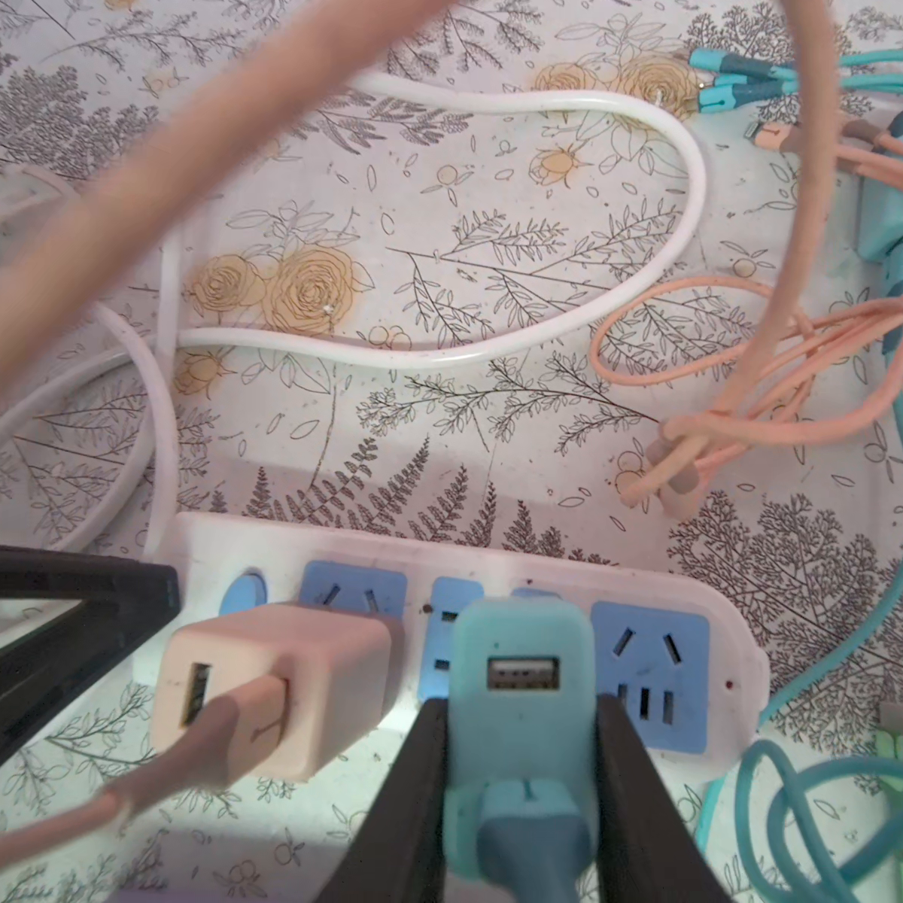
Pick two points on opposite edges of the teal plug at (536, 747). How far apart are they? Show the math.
True span ≈ 2.4 cm
Opposite edges: (448, 744), (594, 750)
Span in the image = sqrt((594 - 448)^2 + (750 - 744)^2) = 146 px
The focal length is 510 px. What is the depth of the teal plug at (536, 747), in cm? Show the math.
Depth = focal length * true span / span in the image = 510 * 2.4 / 146 = 8.4 cm
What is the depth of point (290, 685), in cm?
10.6
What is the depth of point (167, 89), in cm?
25.4
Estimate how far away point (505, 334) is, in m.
0.187
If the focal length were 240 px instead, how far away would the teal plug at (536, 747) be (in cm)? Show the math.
Depth = focal length * true span / span in the image = 240 * 2.4 / 146 = 3.9 cm
